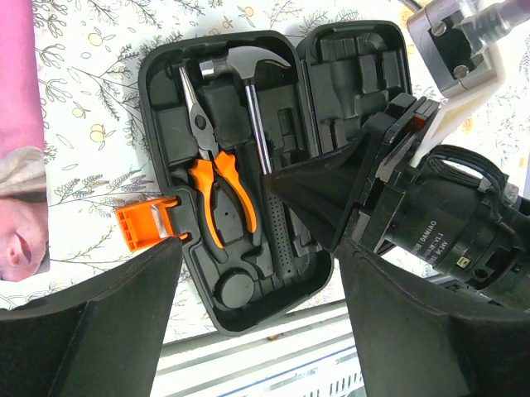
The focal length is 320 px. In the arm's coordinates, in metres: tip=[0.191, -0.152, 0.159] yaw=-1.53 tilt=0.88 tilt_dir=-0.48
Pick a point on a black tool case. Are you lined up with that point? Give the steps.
Black tool case: pixel (349, 69)
Where the gripper would land if it went straight down: (182, 207)
Error right in the image ≈ 0.188 m
Error up in the image ≈ 0.131 m
Image right, in the arm's axes = (cos(yaw), sin(yaw)) = (cos(-1.53), sin(-1.53)) = (0.041, -0.999)
Image up, in the arm's axes = (-sin(yaw), cos(yaw)) = (0.999, 0.041)
Move = error right × image right + error up × image up = 0.188 × (0.041, -0.999) + 0.131 × (0.999, 0.041) = (0.139, -0.182) m
New position = tip + move = (0.191, -0.152) + (0.139, -0.182) = (0.330, -0.334) m
Distance to move = √(0.139² + (-0.182)²) = 0.229 m
Lined up (within 0.02 m)? 0.229 ≥ 0.02, so no
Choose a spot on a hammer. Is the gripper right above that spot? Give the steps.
Hammer: pixel (242, 59)
Where the gripper would land if it went straight down: (182, 207)
Error right in the image ≈ 0.051 m
Error up in the image ≈ 0.116 m
Image right, in the arm's axes = (cos(yaw), sin(yaw)) = (cos(-1.53), sin(-1.53)) = (0.041, -0.999)
Image up, in the arm's axes = (-sin(yaw), cos(yaw)) = (0.999, 0.041)
Move = error right × image right + error up × image up = 0.051 × (0.041, -0.999) + 0.116 × (0.999, 0.041) = (0.118, -0.046) m
New position = tip + move = (0.191, -0.152) + (0.118, -0.046) = (0.309, -0.198) m
Distance to move = √(0.118² + (-0.046)²) = 0.127 m
Lined up (within 0.02 m)? 0.127 ≥ 0.02, so no
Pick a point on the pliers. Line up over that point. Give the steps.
Pliers: pixel (216, 160)
Where the gripper would land if it went straight down: (182, 207)
Error right in the image ≈ 0.033 m
Error up in the image ≈ 0.037 m
Image right, in the arm's axes = (cos(yaw), sin(yaw)) = (cos(-1.53), sin(-1.53)) = (0.041, -0.999)
Image up, in the arm's axes = (-sin(yaw), cos(yaw)) = (0.999, 0.041)
Move = error right × image right + error up × image up = 0.033 × (0.041, -0.999) + 0.037 × (0.999, 0.041) = (0.038, -0.031) m
New position = tip + move = (0.191, -0.152) + (0.038, -0.031) = (0.229, -0.183) m
Distance to move = √(0.038² + (-0.031)²) = 0.049 m
Lined up before moving (within 0.02 m)? 0.049 ≥ 0.02, so no
